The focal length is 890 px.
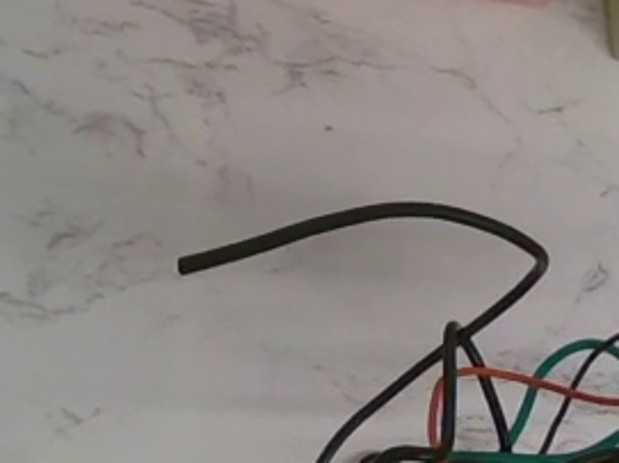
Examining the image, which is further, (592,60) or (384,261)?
(592,60)

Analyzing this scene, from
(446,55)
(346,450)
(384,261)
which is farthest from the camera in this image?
(446,55)

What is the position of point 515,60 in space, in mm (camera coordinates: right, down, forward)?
(84, -69, 359)

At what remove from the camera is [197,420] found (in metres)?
0.30

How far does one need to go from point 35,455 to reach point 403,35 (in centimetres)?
20.5

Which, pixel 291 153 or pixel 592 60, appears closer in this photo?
pixel 291 153

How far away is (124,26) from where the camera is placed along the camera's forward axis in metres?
0.34

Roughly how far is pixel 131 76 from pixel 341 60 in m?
0.08

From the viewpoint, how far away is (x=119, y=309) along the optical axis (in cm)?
31.2

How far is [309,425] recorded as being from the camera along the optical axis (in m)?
0.31

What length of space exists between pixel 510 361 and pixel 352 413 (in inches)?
2.48

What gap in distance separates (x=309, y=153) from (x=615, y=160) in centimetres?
12.5

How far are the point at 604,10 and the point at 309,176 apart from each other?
0.489ft

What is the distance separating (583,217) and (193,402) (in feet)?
0.54

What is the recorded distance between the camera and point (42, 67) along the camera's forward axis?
1.087 feet

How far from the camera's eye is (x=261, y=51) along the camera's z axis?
34.5cm

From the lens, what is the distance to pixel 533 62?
1.182 feet

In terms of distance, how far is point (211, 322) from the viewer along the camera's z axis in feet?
1.03

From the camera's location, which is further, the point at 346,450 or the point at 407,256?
the point at 407,256

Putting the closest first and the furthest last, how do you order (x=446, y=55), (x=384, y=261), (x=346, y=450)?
(x=346, y=450), (x=384, y=261), (x=446, y=55)

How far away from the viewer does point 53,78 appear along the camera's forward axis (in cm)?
33.1

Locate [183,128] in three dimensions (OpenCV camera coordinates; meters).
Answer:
(-0.044, -0.037, 0.332)

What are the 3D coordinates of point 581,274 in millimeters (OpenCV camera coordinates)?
(106, 17, 339)
